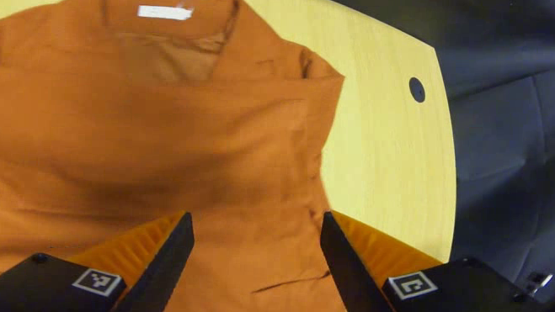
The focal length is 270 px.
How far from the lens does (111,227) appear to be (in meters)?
0.208

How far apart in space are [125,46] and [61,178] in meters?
0.161

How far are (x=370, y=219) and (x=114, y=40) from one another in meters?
0.401

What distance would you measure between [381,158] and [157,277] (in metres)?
0.349

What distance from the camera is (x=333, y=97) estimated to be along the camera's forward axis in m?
0.316

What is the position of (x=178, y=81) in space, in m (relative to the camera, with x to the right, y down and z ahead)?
(-0.095, -0.079, 0.237)

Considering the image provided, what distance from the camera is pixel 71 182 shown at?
19.3cm

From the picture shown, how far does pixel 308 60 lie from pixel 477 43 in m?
0.432

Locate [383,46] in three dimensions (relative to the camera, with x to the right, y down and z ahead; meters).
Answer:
(0.187, -0.206, 0.403)

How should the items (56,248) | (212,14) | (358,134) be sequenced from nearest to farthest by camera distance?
(56,248)
(212,14)
(358,134)

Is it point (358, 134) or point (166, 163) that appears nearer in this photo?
point (166, 163)

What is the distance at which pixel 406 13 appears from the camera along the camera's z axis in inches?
13.93

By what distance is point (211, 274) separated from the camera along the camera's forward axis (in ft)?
0.733

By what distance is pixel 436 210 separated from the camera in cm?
46.7

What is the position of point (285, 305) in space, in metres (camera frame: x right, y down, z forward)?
(0.011, 0.187, 0.251)

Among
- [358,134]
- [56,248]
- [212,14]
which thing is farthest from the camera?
[358,134]

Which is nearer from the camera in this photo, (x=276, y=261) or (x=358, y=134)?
(x=276, y=261)

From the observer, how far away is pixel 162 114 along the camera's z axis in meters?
0.228

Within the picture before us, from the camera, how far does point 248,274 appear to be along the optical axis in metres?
0.235

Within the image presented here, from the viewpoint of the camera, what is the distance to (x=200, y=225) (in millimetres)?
237

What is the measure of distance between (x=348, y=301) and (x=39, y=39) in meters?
0.346

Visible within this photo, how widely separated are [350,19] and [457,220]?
3.259ft
